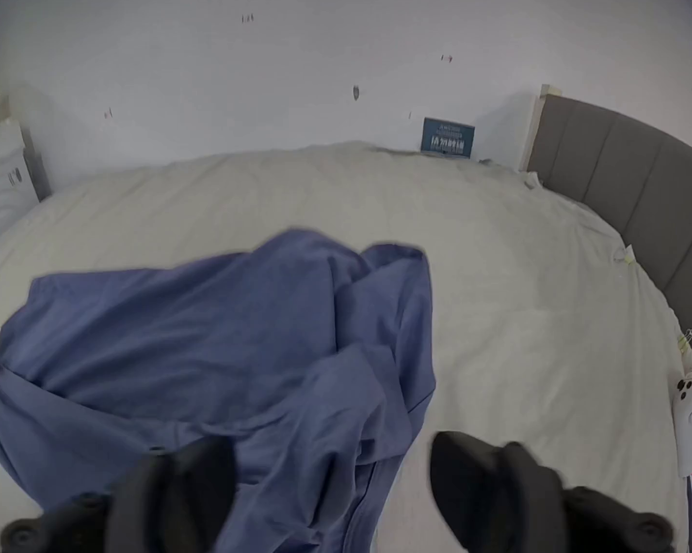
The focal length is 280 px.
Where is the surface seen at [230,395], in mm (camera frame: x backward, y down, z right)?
(-176, 85, -85)

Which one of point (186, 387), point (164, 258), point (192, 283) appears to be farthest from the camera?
point (164, 258)

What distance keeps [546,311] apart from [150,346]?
40.0 cm

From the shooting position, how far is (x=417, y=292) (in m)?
0.205

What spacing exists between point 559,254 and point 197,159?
94.8cm

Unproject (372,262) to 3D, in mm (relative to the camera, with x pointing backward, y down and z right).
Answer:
(-251, -13, 24)

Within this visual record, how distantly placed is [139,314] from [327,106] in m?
0.828

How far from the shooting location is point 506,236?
1.205 ft

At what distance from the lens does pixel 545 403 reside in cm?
17.6

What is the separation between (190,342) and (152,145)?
1051mm

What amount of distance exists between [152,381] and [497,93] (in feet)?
3.625

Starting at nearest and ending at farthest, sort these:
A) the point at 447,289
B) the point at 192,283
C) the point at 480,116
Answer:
the point at 192,283 → the point at 447,289 → the point at 480,116

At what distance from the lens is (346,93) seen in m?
0.764

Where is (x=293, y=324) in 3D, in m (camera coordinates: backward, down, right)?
(-0.207, 0.036, -0.041)

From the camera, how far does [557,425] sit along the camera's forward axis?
16.0cm

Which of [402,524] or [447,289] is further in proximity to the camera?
[447,289]

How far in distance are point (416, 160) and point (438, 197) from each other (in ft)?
0.970

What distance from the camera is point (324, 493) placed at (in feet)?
0.383

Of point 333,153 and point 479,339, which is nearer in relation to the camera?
point 479,339

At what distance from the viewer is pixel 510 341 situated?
22.5 cm

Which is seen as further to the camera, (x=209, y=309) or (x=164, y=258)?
(x=164, y=258)

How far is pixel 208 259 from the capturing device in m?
0.260

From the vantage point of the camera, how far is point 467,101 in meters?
0.746
